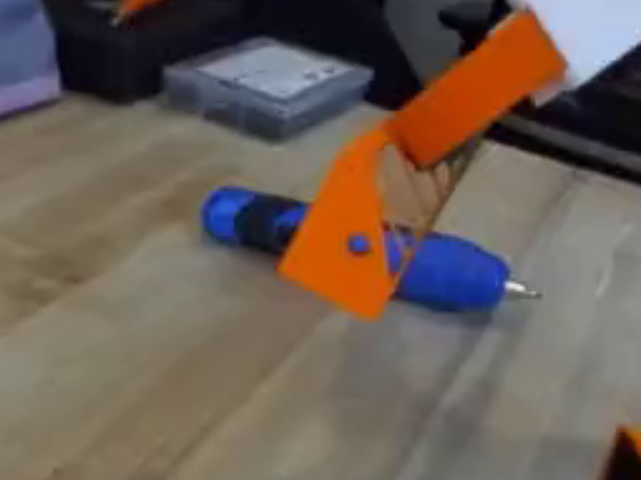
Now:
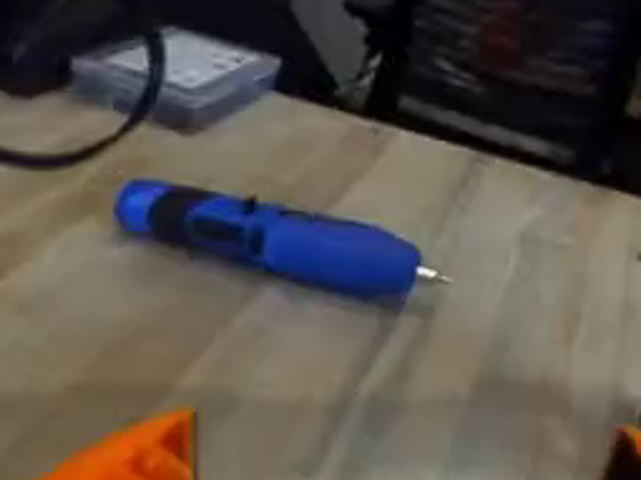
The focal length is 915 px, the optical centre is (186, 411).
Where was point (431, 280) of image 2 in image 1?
[519, 295]
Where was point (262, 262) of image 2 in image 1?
hidden
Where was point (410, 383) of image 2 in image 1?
[494, 398]
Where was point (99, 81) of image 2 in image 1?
[190, 90]
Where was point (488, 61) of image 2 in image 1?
hidden
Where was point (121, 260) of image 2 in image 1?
[207, 265]
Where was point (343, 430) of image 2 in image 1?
[422, 443]
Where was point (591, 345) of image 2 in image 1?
out of view
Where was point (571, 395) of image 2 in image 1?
out of view
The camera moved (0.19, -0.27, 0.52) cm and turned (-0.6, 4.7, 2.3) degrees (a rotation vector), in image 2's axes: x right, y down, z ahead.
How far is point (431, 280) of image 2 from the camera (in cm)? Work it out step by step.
In image 1: (519, 295)
Lens distortion: small
Corrected for the turn = (519, 295) rotated by (0.6, -4.7, -2.3) degrees = (432, 277)
Parallax in y = 277 - 280 = -3 px, too small to triangulate
Estimated depth ≈ 63.0 cm
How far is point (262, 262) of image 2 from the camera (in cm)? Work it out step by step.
In image 1: hidden, so can't triangulate
Estimated depth ≈ 60.7 cm
